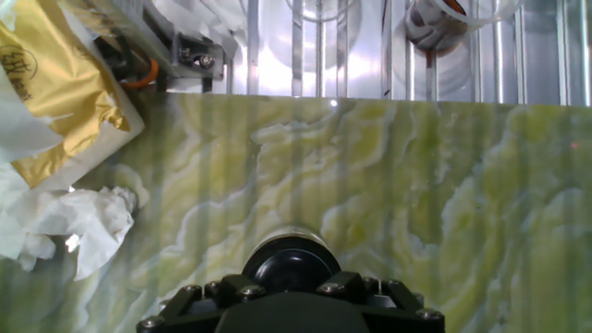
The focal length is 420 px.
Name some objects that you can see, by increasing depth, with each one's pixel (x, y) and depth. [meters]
1. crumpled white tissue: [22, 134], 0.278 m
2. gold tissue package: [54, 65], 0.294 m
3. crumpled white tissue: [100, 221], 0.329 m

